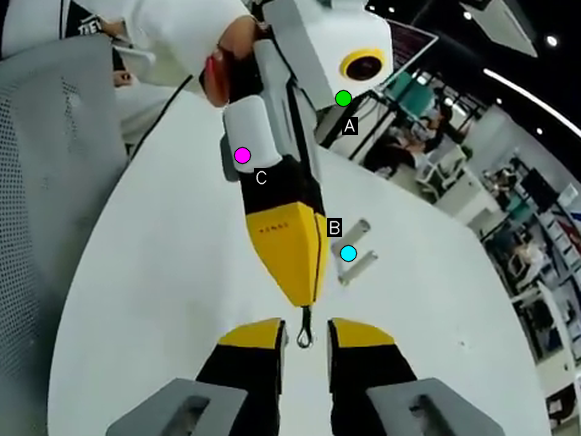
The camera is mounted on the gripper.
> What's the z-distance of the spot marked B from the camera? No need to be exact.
Roughly 387mm.
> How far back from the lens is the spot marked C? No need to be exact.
Roughly 104mm.
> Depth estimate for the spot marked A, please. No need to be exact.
Roughly 159mm.
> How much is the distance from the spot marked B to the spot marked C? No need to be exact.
Roughly 313mm.
